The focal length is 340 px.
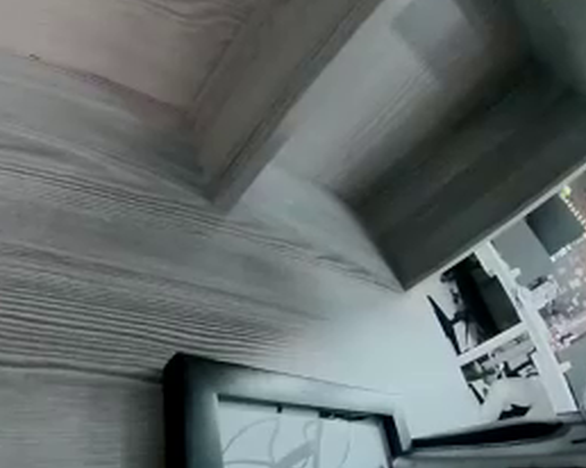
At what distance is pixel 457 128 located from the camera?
0.39 meters

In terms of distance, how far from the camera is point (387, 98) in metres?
0.35

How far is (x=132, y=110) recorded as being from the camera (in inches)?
7.28

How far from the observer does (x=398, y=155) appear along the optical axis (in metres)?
0.40

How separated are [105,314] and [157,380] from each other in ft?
0.09

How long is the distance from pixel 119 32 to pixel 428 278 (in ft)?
1.00

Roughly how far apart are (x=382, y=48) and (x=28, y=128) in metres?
0.29

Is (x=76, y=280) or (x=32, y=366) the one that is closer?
(x=32, y=366)

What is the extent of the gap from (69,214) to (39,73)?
0.11 meters

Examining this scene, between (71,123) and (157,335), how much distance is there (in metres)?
0.11

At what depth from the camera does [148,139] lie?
17.2 cm

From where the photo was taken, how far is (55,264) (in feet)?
0.28

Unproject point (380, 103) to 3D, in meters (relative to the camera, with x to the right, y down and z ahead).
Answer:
(0.087, -0.128, 0.353)

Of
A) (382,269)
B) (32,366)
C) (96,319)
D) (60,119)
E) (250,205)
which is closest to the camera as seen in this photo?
(32,366)

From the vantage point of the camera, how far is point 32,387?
0.06m

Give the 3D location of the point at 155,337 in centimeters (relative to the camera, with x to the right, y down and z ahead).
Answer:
(-4.1, 3.0, 9.3)

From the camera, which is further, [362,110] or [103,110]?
[362,110]

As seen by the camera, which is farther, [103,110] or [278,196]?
[278,196]

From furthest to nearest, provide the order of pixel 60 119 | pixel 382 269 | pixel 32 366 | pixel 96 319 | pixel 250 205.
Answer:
pixel 382 269
pixel 250 205
pixel 60 119
pixel 96 319
pixel 32 366

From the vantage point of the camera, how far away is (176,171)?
16.7 centimetres

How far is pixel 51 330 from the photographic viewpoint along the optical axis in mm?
70

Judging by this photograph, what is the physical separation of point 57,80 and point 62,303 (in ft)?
0.48

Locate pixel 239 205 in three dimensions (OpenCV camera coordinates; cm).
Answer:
(-2.8, -1.6, 19.0)
